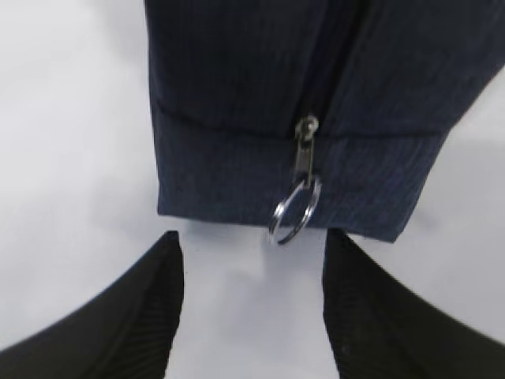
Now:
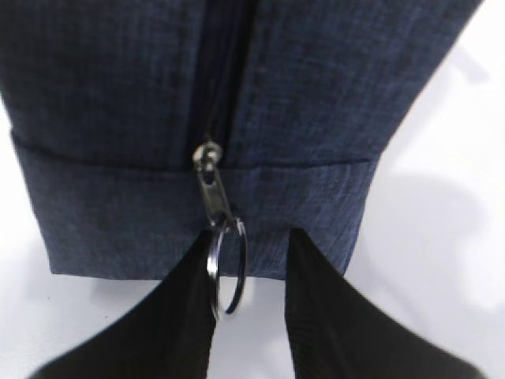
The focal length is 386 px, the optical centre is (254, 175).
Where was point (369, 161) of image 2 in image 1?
[440, 134]
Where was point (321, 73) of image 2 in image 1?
[411, 61]
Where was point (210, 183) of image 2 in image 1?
[305, 149]
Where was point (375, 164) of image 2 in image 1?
[444, 137]
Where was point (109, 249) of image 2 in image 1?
[213, 195]
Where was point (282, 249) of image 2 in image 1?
[352, 207]
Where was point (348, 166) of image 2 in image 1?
[421, 139]
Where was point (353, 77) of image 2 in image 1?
[437, 65]
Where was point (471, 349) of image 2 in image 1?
out of view
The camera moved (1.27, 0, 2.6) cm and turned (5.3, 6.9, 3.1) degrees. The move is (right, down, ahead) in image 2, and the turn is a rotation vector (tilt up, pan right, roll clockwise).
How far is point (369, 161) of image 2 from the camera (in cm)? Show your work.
Same point in image 1: (440, 134)
Lens distortion: small
With the camera's turn undone = (440, 134) rotated by (-5.3, -6.9, -3.1) degrees = (383, 163)
Disparity in x = 383 - 369 = 14 px
Pixels from centre = 383 - 254 = 129 px
Depth = (focal length * move right - pixels from centre * move ahead) / disparity = (386 * 1.27 - 129 * 2.6) / 14 = (490.22 - 335.4) / 14 = 154.82 / 14 = 11.1 cm
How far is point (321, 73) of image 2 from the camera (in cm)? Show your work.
Same point in image 1: (411, 61)
Lens distortion: small
With the camera's turn undone = (411, 61) rotated by (-5.3, -6.9, -3.1) degrees = (351, 96)
Disparity in x = 351 - 321 = 30 px
Pixels from centre = 351 - 254 = 97 px
Depth = (focal length * move right - pixels from centre * move ahead) / disparity = (386 * 1.27 - 97 * 2.6) / 30 = (490.22 - 252.2) / 30 = 238.02 / 30 = 7.9 cm
